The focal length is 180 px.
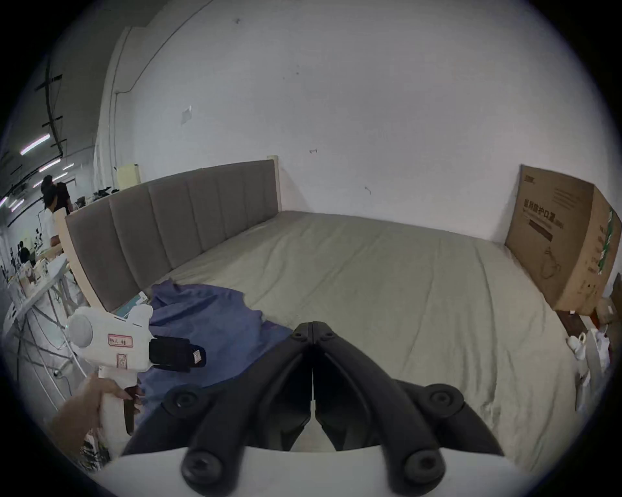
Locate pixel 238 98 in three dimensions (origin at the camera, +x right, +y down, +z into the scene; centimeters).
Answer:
(-54.6, -113.3, 101.1)

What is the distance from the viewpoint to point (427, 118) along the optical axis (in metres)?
0.655

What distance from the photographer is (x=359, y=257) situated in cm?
63.2

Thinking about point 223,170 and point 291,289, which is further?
point 223,170

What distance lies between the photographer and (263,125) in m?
1.046

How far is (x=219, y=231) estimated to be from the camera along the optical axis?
795 mm

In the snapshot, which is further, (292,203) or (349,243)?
(292,203)

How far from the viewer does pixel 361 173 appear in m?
0.949

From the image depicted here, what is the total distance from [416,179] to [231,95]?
57.39 inches

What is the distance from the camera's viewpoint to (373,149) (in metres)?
0.859

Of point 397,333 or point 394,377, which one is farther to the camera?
point 397,333

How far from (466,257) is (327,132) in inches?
37.70

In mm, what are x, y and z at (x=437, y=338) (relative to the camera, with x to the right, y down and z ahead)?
(276, 196, 308)

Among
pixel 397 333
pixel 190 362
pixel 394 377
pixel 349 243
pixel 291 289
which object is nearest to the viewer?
pixel 190 362

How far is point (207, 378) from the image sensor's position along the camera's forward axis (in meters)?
0.252

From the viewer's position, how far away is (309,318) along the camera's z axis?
401 millimetres

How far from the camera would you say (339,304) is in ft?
1.433

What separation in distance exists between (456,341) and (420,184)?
31.98 inches

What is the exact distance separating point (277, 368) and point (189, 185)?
2.543ft

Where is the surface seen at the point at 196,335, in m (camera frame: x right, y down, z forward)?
(-0.264, 0.199, 0.343)

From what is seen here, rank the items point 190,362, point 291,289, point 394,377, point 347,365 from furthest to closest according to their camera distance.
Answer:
point 291,289 → point 394,377 → point 190,362 → point 347,365

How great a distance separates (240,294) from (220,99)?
1586 millimetres

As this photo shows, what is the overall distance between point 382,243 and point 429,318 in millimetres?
411
